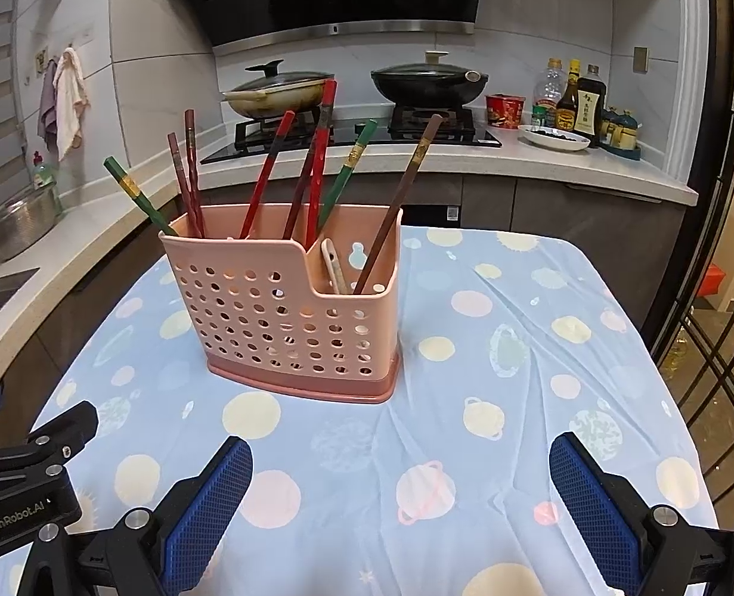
Which has the lower depth value, the spot at pixel (390, 118) or the pale spoon handle? Reply in plain English.
Should be the pale spoon handle.
Estimate the distance from the camera to the spot at pixel (278, 319). Reply in plain English.
About 10.4 in.
Is the spot at pixel (671, 82) more distant from the camera than 11 in? Answer yes or no.
Yes.
